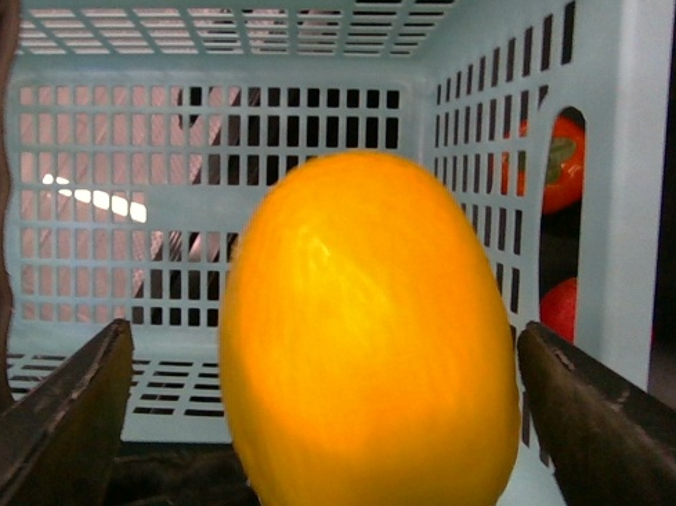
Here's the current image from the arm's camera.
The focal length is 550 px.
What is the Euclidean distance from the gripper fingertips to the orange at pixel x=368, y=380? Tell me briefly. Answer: The fingertips are 0.020 m from the orange at pixel x=368, y=380.
